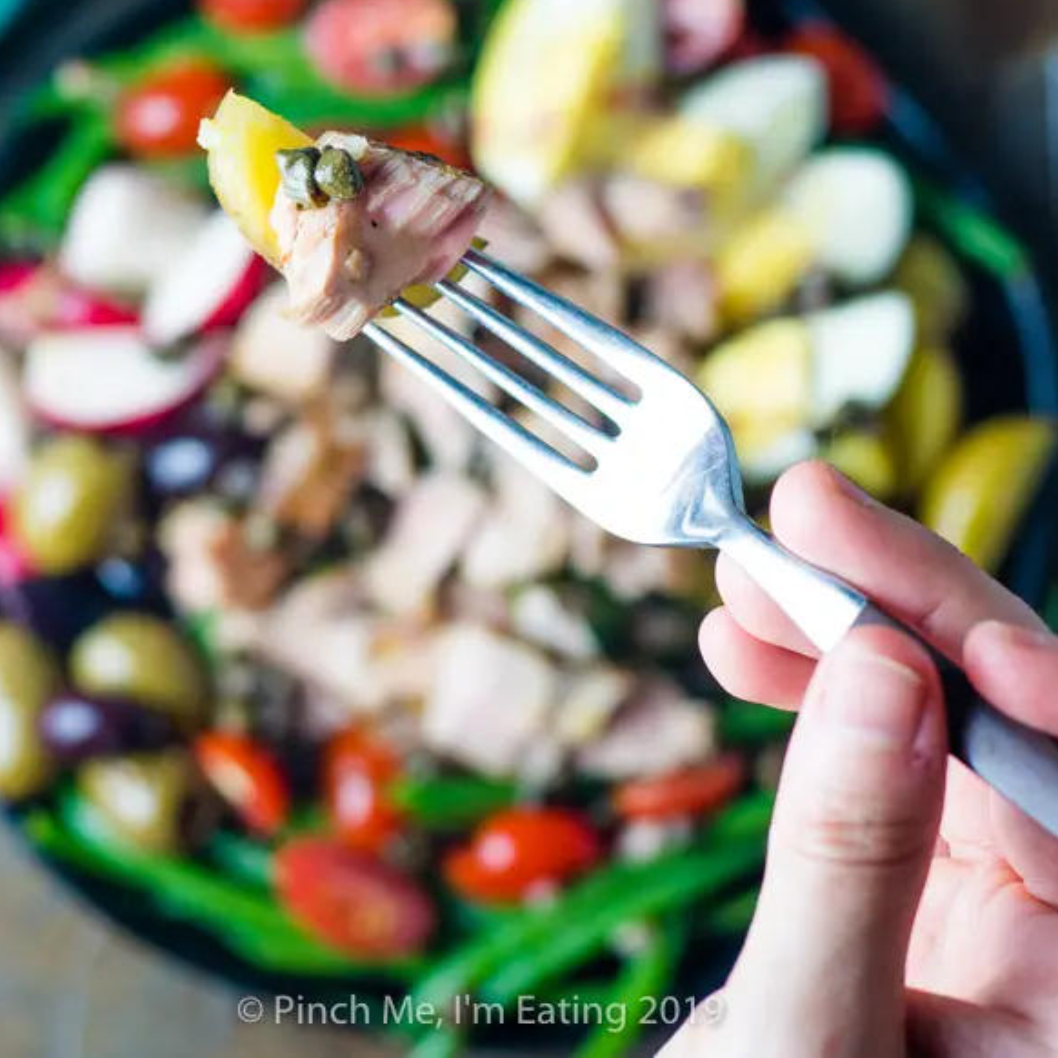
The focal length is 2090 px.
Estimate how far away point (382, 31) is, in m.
0.395
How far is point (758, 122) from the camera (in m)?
0.382
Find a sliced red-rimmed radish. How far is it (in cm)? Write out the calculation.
Pixel: (113, 379)
Edges: (24, 382), (217, 371)
Apparent size = √((217 - 24)² + (382 - 371)²) = 193 px
Physical size ≈ 3.6 cm
Distance from the camera = focal length · physical size / apparent size = 2090 · 3.6 / 193 = 39.0 cm
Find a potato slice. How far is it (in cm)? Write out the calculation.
Pixel: (248, 164)
Edges: (233, 89), (269, 262)
Apparent size = √((269 - 233)² + (262 - 89)²) = 177 px
Physical size ≈ 2.3 cm
Distance from the camera = focal length · physical size / apparent size = 2090 · 2.3 / 177 = 27.2 cm
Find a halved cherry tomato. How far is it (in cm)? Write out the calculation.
Pixel: (353, 898)
Edges: (275, 860), (429, 937)
Apparent size = √((429 - 275)² + (937 - 860)²) = 172 px
Physical size ≈ 3.2 cm
Distance from the camera = focal length · physical size / apparent size = 2090 · 3.2 / 172 = 38.9 cm
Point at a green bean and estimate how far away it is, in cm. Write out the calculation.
Pixel: (191, 893)
Edges: (28, 817), (413, 973)
Apparent size = √((413 - 28)² + (973 - 817)²) = 415 px
Physical size ≈ 7.8 cm
Distance from the camera = focal length · physical size / apparent size = 2090 · 7.8 / 415 = 39.3 cm
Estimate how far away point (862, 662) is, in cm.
25.3
